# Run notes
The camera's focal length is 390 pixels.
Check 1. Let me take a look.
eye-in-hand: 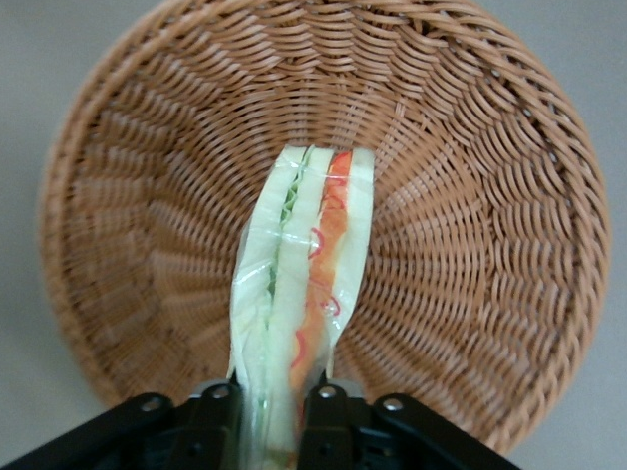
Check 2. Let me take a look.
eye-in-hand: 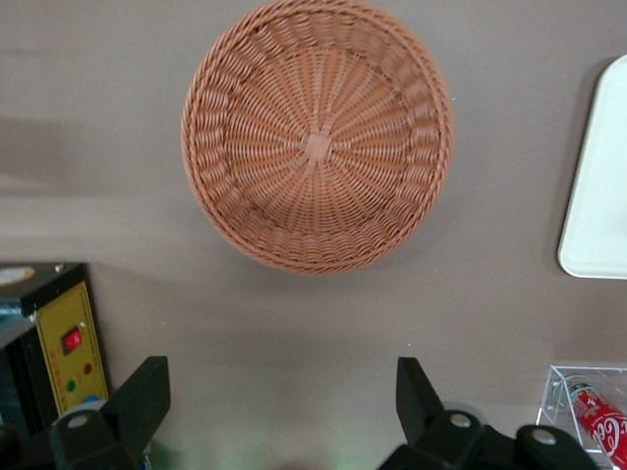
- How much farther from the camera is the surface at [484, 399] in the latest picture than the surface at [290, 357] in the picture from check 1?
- 0.432 metres
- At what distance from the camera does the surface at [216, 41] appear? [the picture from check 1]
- 0.196 metres
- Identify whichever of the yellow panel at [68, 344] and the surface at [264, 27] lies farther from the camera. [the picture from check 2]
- the yellow panel at [68, 344]
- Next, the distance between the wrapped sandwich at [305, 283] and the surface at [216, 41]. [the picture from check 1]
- 0.135 metres
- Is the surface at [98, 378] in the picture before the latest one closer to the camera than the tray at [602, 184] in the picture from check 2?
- yes
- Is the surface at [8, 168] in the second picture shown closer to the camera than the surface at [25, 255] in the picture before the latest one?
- no
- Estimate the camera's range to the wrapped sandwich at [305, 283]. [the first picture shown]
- 0.145 metres
